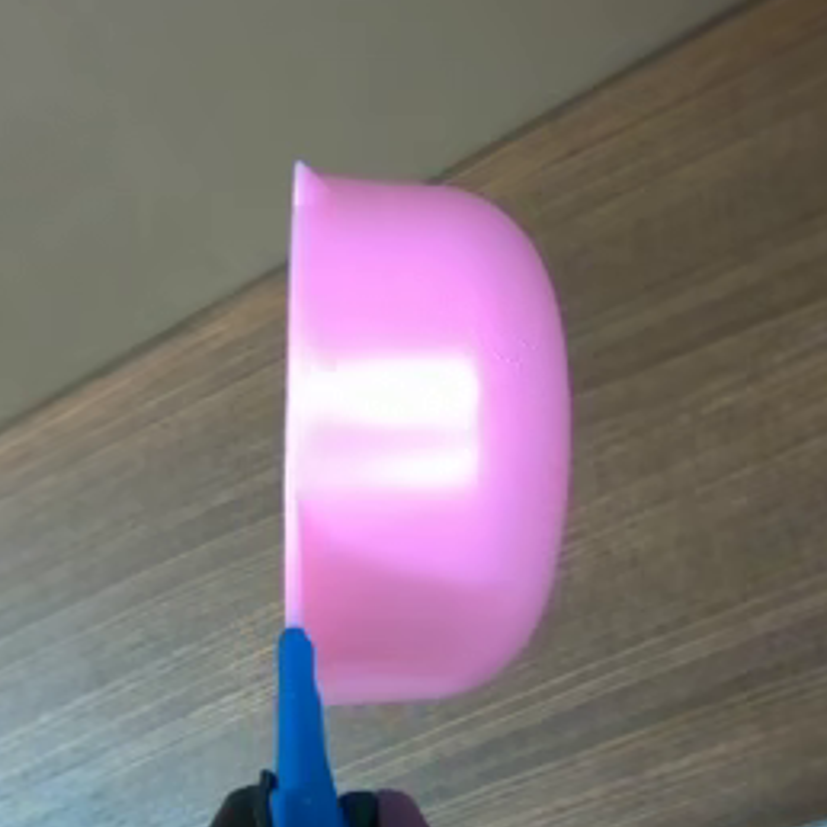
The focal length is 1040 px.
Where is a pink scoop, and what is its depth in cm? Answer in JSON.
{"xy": [424, 334], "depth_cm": 10.9}
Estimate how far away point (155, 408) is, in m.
0.47
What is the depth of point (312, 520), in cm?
10.6
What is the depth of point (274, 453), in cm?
44.3
